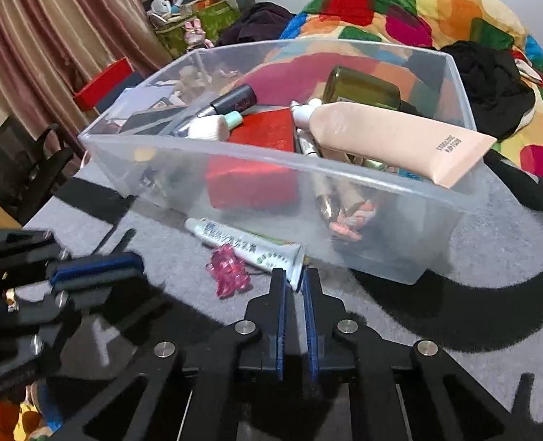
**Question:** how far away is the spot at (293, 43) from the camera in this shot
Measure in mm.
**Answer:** 184 millimetres

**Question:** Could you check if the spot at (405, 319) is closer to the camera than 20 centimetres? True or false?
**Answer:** True

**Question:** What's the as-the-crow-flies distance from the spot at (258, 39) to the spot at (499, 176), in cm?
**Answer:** 89 centimetres

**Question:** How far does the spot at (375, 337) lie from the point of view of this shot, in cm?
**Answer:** 7 centimetres

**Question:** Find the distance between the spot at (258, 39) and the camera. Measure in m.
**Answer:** 0.74 metres

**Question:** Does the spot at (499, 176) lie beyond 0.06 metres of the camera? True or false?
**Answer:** True

